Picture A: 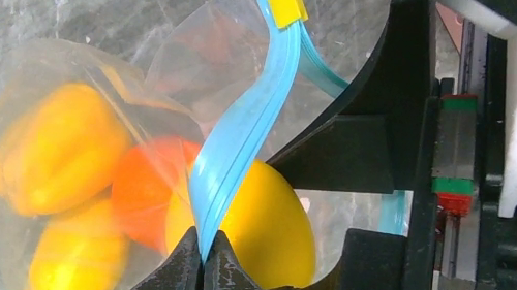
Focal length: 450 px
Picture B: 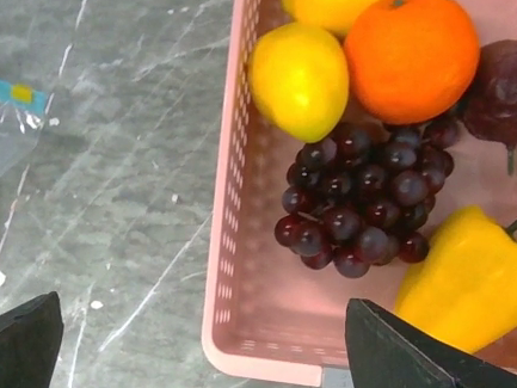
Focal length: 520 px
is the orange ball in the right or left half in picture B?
right

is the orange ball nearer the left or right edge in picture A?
left

